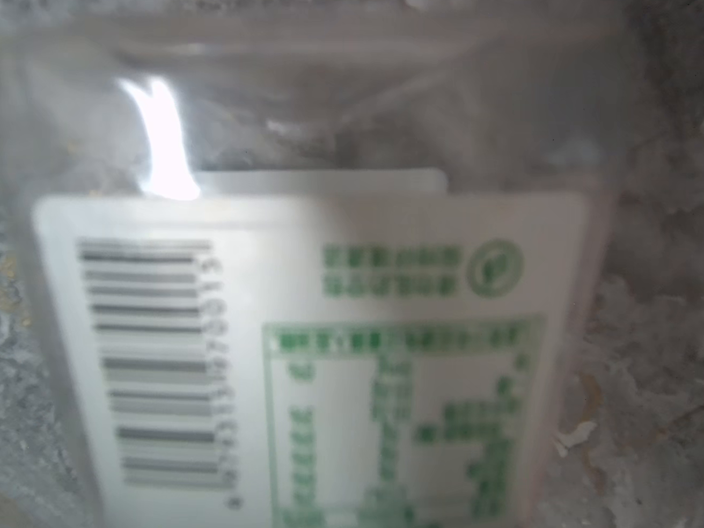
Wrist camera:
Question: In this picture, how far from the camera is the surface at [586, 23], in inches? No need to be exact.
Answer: I'd say 3 in.

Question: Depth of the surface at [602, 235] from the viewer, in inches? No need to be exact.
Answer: Around 4 in.

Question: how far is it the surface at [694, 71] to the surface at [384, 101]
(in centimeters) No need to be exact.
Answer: About 6 cm.

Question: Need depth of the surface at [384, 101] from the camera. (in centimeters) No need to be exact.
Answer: Close to 7 cm.

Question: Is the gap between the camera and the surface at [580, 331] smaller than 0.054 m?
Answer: No.

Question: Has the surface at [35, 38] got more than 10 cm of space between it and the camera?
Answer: No.

